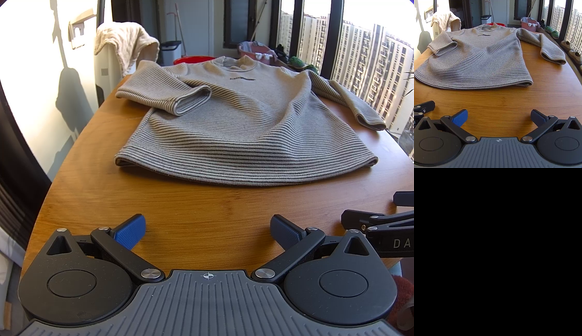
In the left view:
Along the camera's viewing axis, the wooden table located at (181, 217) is 15.8 centimeters out.
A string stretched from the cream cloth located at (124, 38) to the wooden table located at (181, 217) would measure 50.9 centimeters.
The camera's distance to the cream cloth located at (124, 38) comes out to 40.3 centimeters.
